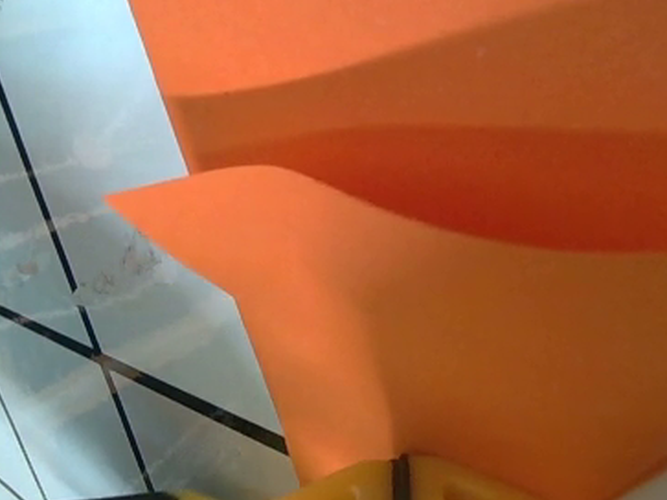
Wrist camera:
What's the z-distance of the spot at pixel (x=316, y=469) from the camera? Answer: 11.2 centimeters
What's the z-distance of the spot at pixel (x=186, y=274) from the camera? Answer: 11.8 centimeters
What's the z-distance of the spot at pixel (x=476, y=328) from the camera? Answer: 7.6 centimeters
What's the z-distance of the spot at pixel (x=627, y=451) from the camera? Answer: 6.9 centimeters
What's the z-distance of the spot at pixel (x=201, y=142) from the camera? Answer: 9.8 centimeters
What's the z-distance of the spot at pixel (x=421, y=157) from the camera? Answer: 7.1 centimeters
